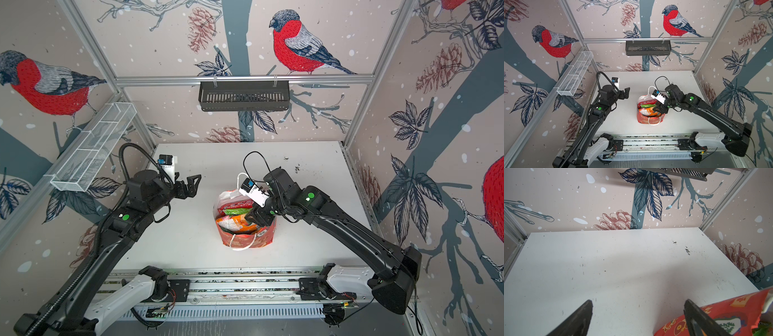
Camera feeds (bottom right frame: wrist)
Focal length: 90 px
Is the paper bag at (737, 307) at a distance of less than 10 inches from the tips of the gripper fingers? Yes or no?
Yes.

